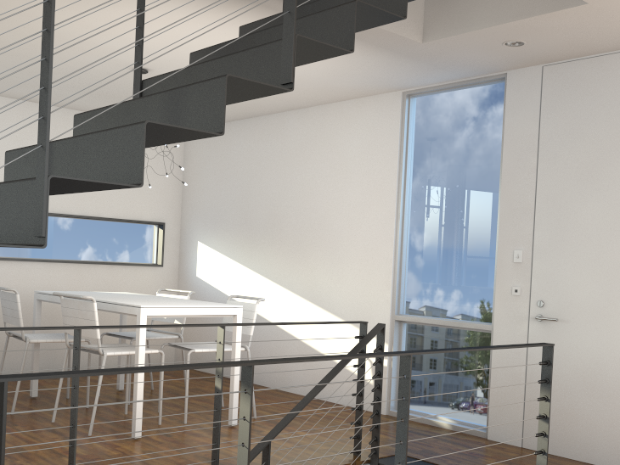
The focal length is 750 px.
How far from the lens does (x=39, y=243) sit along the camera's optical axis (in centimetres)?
173

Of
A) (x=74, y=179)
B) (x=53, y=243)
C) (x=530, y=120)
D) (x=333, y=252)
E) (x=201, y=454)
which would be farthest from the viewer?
(x=53, y=243)

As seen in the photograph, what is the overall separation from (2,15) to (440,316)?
3.11 metres

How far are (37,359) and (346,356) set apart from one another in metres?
3.34

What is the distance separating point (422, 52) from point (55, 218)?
11.5 feet

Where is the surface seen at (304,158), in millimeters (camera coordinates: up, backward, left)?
(567, -5827, 44)

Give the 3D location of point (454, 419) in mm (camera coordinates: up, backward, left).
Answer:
(-1192, -4772, -921)

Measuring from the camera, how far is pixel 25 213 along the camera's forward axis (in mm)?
1802

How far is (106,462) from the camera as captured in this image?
350 centimetres

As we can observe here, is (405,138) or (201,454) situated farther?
(405,138)

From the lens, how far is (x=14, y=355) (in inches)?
233

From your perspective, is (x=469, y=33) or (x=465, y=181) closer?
(x=469, y=33)

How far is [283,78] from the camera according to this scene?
226 cm

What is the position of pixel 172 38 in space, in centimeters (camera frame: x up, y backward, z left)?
(106, -418, 76)

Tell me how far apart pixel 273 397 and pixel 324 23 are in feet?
11.7

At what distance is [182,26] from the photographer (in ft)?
13.0

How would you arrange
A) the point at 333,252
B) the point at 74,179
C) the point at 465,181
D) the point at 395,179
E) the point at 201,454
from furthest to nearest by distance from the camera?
the point at 333,252 → the point at 395,179 → the point at 465,181 → the point at 201,454 → the point at 74,179

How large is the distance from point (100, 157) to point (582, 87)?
10.00ft

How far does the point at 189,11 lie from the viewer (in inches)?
147

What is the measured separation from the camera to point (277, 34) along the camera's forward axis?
2.69 meters

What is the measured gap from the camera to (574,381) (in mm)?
4122

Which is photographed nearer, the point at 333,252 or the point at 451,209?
the point at 451,209

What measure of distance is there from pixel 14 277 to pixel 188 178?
1.84 metres
